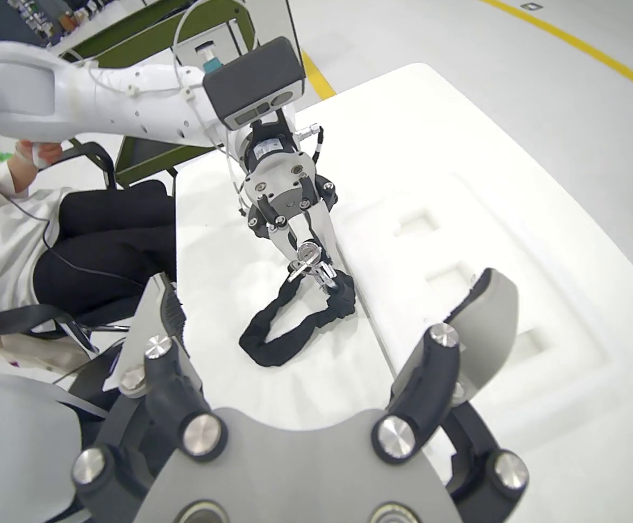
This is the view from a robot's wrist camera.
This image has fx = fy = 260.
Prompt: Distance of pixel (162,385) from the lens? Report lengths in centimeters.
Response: Somewhere near 6.8 cm.

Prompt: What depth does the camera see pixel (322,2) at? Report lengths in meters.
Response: Depth: 2.320 m.

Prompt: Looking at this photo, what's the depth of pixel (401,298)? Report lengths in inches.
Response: Looks like 11.9 in.

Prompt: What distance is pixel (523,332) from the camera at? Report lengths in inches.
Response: Roughly 10.1 in.

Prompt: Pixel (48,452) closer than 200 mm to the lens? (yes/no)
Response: no

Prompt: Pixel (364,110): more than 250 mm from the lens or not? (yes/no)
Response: yes

